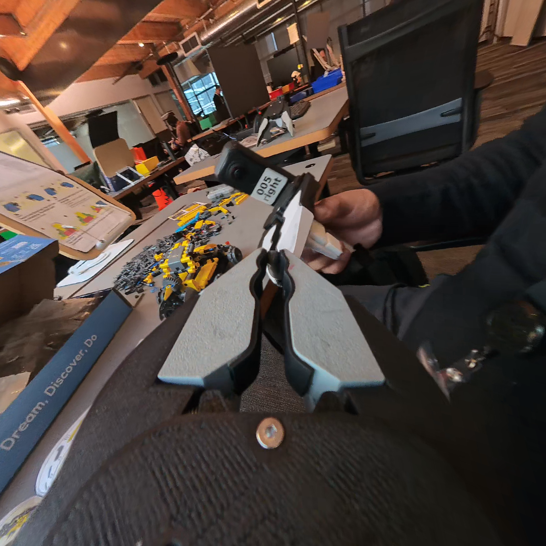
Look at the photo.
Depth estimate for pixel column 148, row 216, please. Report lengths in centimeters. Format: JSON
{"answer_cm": 392.8}
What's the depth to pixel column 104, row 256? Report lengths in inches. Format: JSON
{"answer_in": 30.1}
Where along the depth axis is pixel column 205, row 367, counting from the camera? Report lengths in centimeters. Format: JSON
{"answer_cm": 6.7}
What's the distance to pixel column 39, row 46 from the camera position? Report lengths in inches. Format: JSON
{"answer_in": 168.7}
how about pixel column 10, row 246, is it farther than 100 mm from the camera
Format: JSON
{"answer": true}
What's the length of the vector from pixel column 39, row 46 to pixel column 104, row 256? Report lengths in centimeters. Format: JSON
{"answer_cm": 665.7}
